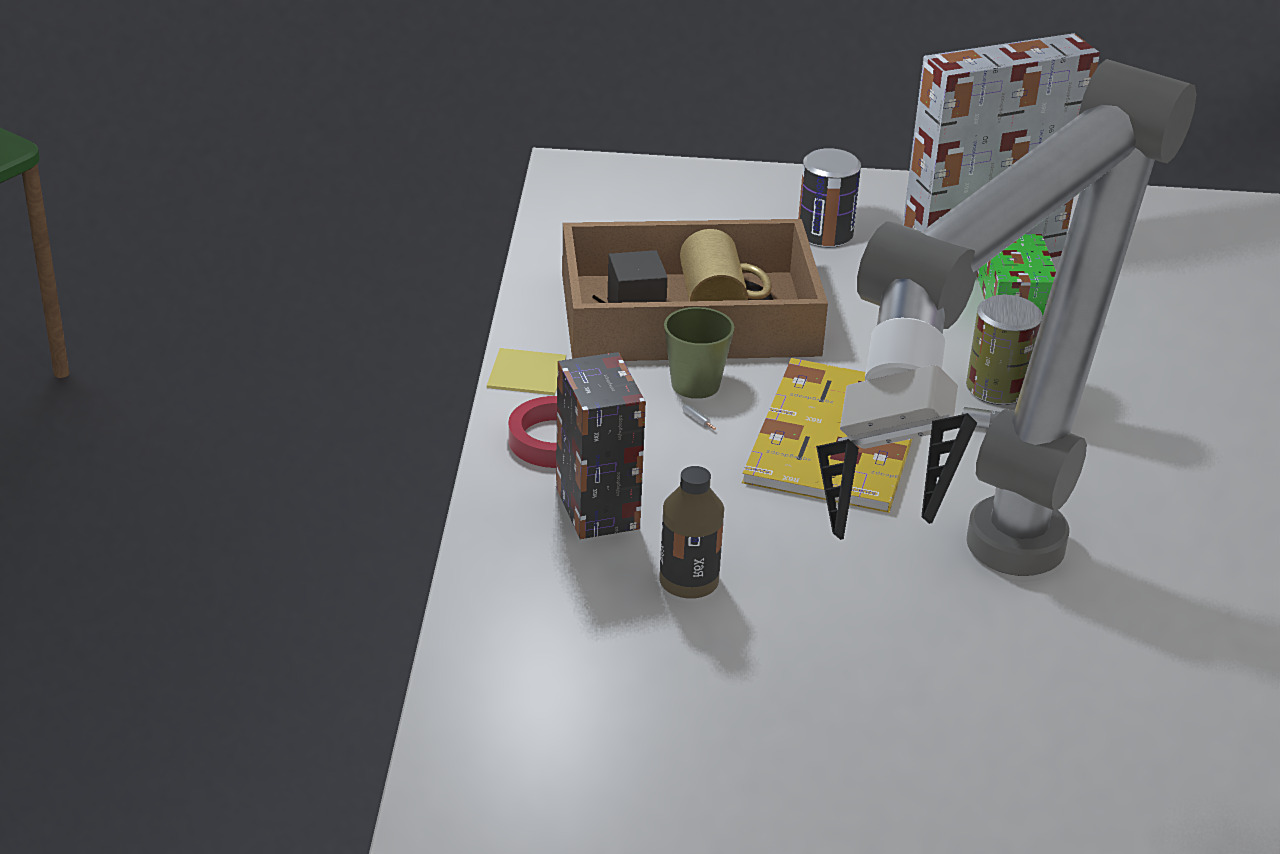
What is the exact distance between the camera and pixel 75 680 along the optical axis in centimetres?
307.2

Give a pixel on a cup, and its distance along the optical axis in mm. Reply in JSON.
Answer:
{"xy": [697, 350], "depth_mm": 2307}

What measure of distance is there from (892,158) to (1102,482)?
2373mm

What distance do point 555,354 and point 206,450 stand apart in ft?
4.34

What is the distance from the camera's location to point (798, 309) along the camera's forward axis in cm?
239.8

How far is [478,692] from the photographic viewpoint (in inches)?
76.51

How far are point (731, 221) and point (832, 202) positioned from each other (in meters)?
0.15

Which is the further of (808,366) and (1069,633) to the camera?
(808,366)

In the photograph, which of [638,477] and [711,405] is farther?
[711,405]

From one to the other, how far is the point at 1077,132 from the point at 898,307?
0.25m

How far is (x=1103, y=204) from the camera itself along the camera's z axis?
1.97m

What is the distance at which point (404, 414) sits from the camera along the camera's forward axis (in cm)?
366.6

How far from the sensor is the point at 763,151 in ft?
14.89

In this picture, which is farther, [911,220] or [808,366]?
[911,220]

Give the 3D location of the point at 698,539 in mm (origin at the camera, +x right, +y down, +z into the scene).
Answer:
(58, 112, 2023)

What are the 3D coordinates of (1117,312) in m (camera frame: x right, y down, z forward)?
(0.596, -0.143, 2.545)

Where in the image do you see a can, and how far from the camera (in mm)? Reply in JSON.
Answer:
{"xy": [1002, 348], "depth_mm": 2320}

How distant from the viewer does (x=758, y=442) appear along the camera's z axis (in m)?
2.27

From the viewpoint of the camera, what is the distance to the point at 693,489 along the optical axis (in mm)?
2006
